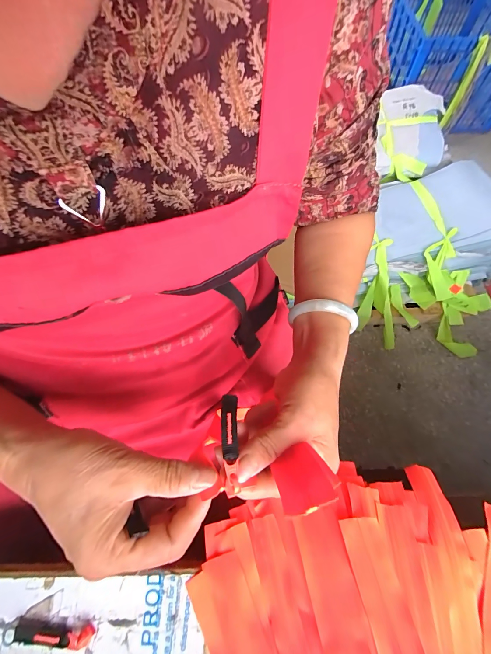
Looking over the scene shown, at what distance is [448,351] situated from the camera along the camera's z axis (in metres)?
1.105

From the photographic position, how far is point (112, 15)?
0.122m

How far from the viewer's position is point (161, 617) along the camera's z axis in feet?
0.799

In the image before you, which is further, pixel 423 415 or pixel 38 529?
pixel 423 415

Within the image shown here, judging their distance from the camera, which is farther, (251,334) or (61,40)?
(251,334)

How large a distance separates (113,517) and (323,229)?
0.311m

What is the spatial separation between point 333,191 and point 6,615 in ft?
1.595

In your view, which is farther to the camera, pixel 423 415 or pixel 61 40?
pixel 423 415

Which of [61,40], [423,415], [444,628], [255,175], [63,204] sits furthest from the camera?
[423,415]

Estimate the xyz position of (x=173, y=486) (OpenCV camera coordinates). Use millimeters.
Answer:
(-46, 103, 181)

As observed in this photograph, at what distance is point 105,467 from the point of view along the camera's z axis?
171 mm

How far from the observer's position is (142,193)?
0.171m

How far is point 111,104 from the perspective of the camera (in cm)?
14.2

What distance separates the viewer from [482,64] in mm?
1311

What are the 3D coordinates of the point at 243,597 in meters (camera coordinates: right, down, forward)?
(-0.002, 0.230, 0.238)

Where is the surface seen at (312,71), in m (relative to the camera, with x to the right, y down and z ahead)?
(0.038, -0.144, 0.158)

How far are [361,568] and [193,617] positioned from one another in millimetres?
150

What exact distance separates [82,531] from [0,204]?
18.5 cm

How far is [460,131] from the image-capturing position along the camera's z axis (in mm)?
1609

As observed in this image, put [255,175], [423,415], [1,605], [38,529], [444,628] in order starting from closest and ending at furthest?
[255,175] < [444,628] < [1,605] < [38,529] < [423,415]

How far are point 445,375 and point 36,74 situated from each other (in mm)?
1300

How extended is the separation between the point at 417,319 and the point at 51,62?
1.204 metres

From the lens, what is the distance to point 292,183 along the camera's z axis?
19.5 cm
